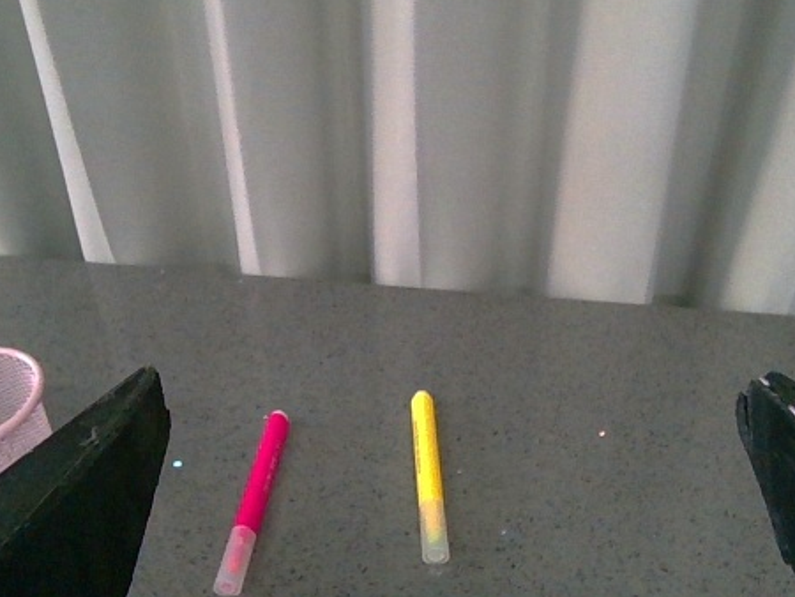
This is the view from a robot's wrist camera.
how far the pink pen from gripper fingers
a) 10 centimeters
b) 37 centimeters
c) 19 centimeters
b
